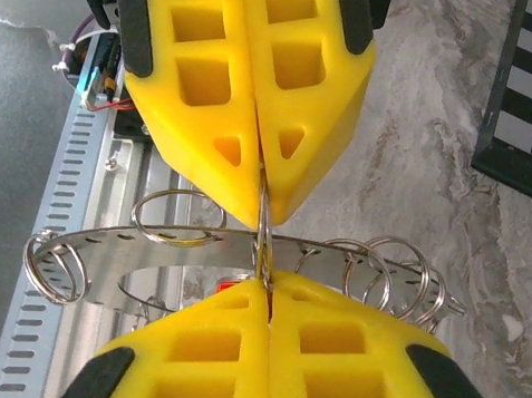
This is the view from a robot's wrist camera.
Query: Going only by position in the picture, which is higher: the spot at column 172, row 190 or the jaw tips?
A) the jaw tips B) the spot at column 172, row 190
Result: B
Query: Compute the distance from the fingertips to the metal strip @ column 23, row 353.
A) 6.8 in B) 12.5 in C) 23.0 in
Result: B
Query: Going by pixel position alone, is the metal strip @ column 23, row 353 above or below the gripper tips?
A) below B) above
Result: A
